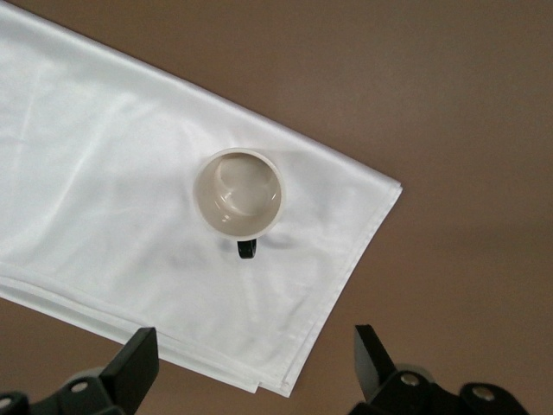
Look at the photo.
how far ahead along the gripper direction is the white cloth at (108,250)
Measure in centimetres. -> ~28.1 cm
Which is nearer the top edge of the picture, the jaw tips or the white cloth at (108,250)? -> the white cloth at (108,250)
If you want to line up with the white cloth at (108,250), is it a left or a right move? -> left
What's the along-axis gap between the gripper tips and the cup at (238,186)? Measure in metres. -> ~0.267 m
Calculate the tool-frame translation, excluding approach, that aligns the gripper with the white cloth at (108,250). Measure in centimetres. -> 21.4 cm to the left; 2.8 cm down
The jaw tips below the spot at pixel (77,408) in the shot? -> no
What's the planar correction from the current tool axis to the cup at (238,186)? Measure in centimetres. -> 3.7 cm to the left; 5.8 cm up
